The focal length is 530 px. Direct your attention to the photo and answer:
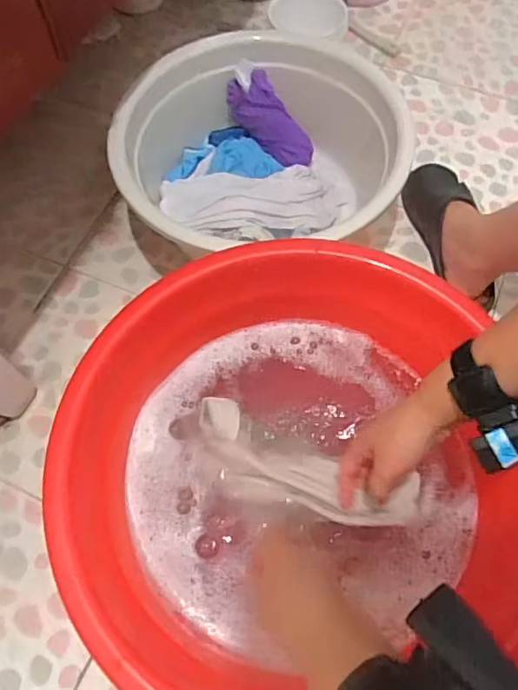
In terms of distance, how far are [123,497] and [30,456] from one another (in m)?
0.170

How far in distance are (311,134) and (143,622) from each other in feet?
2.216

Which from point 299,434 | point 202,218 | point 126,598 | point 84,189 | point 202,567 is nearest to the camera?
point 126,598

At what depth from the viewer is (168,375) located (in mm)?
633

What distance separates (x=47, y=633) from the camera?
58.7 cm

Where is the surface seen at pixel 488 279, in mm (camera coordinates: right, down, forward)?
(299, -85, 693)

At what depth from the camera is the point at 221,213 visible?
74.3 cm

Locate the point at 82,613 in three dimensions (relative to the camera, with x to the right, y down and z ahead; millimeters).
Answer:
(-151, 229, 455)

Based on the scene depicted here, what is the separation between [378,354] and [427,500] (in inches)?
6.99

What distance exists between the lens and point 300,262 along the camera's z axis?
1.966ft

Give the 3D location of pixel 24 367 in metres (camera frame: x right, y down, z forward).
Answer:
(-0.317, 0.030, 0.721)

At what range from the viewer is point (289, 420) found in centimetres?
62.0

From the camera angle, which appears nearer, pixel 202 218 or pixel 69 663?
pixel 69 663

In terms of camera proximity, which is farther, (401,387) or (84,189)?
(84,189)

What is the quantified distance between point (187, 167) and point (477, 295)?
1.498ft

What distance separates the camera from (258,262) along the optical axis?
1.961 feet

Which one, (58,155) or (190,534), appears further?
(58,155)

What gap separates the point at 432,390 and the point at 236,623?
30.3 cm

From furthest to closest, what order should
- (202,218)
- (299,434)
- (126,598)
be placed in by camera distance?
(202,218) → (299,434) → (126,598)

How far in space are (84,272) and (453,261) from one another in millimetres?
523

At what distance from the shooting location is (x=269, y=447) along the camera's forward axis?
59.9cm

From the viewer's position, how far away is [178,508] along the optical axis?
56.7cm

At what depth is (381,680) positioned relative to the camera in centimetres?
25.0
